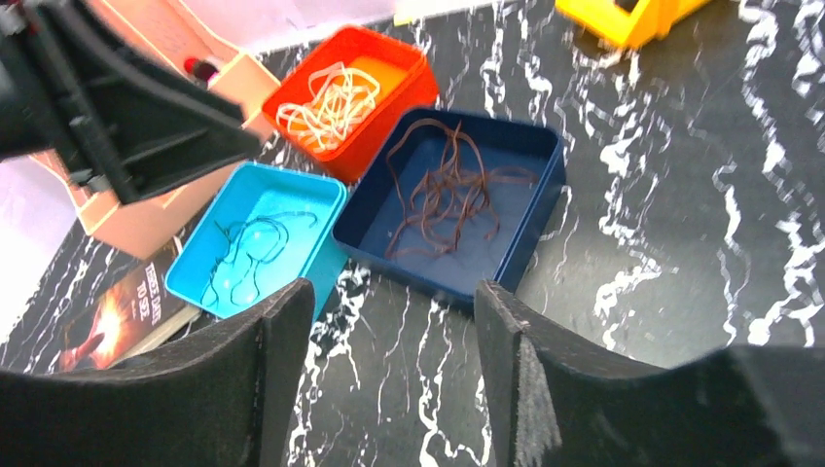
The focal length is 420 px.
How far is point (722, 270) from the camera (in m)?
0.338
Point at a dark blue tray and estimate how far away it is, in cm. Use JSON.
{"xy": [520, 145], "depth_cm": 44.3}
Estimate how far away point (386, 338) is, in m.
0.418
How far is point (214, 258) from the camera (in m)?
0.541
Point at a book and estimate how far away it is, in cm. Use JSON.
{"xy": [135, 315], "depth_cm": 54.9}
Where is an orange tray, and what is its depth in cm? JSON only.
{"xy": [359, 48], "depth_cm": 63.5}
